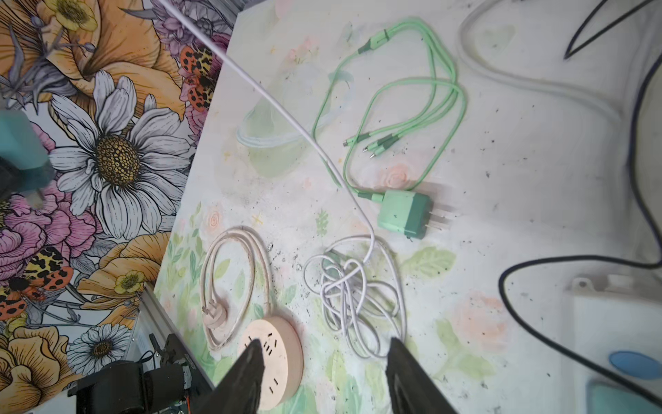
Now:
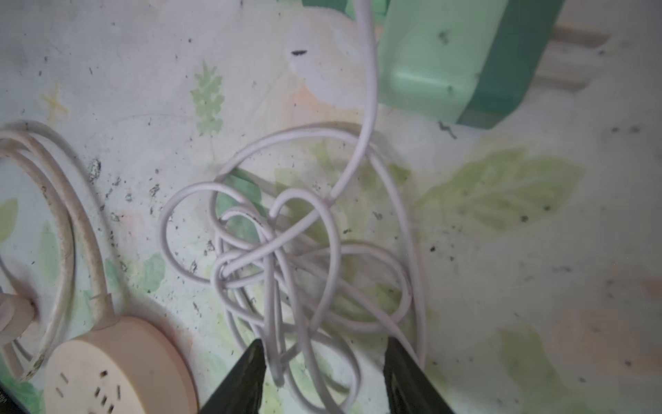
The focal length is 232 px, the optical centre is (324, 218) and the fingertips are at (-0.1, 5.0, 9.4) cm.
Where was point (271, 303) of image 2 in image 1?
[343, 305]
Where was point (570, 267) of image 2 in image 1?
[456, 292]
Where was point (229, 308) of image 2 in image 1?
[327, 306]
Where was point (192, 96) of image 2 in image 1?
[316, 221]
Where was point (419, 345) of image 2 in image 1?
[403, 327]
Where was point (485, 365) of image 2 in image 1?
[431, 336]
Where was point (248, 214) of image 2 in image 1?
[336, 267]
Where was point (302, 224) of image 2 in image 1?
[353, 271]
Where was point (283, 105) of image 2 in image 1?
[350, 226]
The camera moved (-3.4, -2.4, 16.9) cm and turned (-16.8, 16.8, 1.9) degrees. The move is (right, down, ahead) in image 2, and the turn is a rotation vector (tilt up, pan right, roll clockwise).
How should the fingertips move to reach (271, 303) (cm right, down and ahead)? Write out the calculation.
Same point in image 1: (343, 305)
Lens distortion: small, but non-square pixels can throw off triangulation
Depth by eye ≈ 9.5 cm
Right of the camera ≈ -2.2 cm
Down from the camera ≈ 3.2 cm
Offset = (right, down, depth) - fingertips = (-2.2, 3.2, 9.5) - (-0.1, 5.0, 9.4) = (-2.1, -1.8, 0.1) cm
Would the fingertips close on that exact spot? maybe
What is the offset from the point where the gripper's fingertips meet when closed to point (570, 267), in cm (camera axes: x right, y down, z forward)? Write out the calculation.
Same point in image 1: (456, 292)
Lens distortion: small
Corrected for the turn = (456, 292) rotated by (16.8, -16.8, -1.9) degrees = (374, 215)
Shift in x = 374 - 570 = -196 px
Pixels from centre = 374 - 324 = 50 px
Depth = (focal length · move right - pixels from centre · move ahead) / shift = (232 · (-3.4) - 50 · 16.9) / (-196) = (-788.8 - 845) / (-196) = -1633.8 / (-196) = 8.3 cm
Right of the camera ≈ 8.8 cm
Down from the camera ≈ 1.6 cm
Offset = (right, down, depth) - fingertips = (8.8, 1.6, 8.3) - (-0.1, 5.0, 9.4) = (8.9, -3.4, -1.1) cm
Would the fingertips close on that exact spot? no
